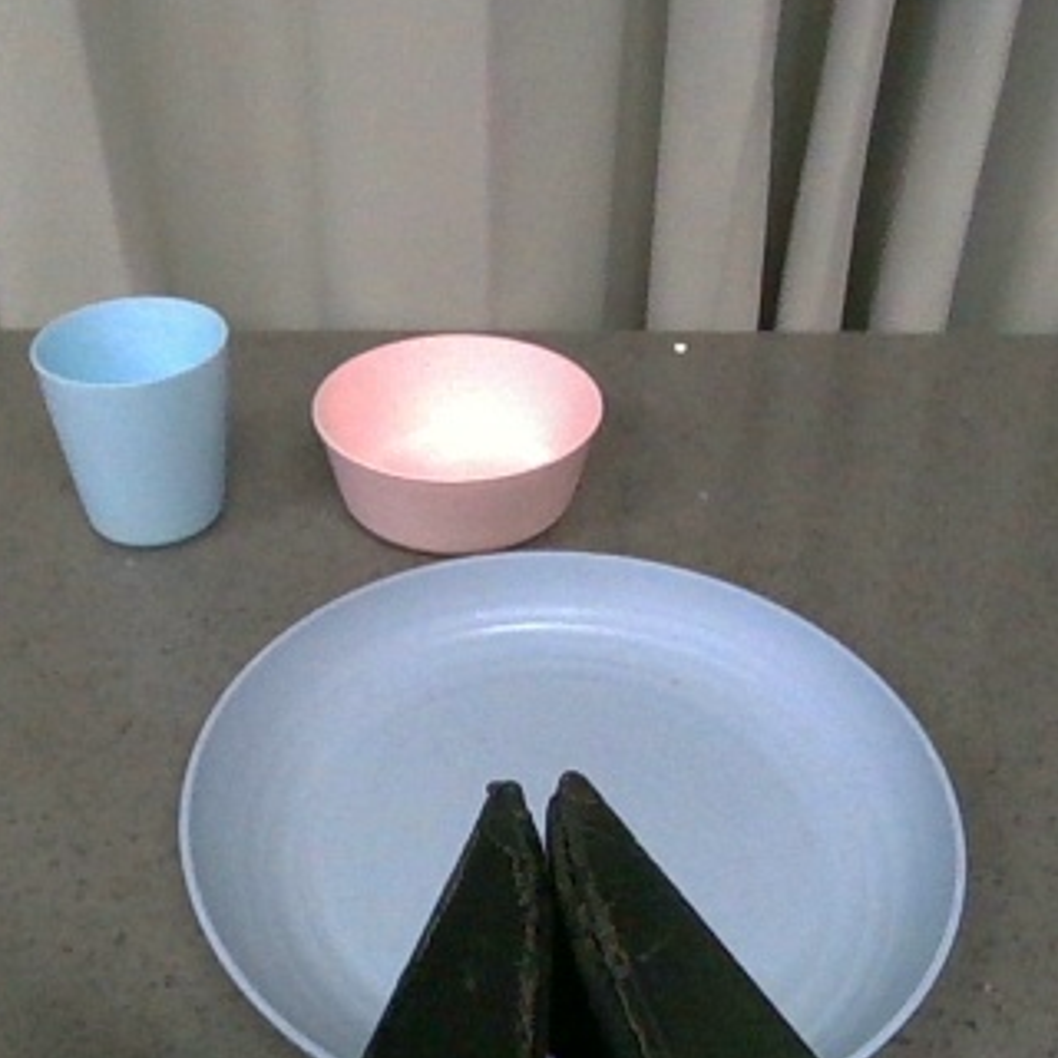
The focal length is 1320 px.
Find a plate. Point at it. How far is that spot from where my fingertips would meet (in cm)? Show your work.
Where the fingertips would meet: pixel (534, 813), depth ≈ 10.0 cm
Plate: pixel (748, 748), depth ≈ 43.4 cm
Forward = object depth - fingertip depth = 43.4 - 10.0 = 33.4 cm
Right of the fingertips ≈ 9.7 cm
Down from the fingertips ≈ 5.4 cm
Distance = √(forward² + right² + down²) = √(33.4² + 9.7² + 5.4²) = 35.2 cm
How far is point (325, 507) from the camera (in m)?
0.574
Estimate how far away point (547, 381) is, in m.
0.577
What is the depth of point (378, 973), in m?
0.364
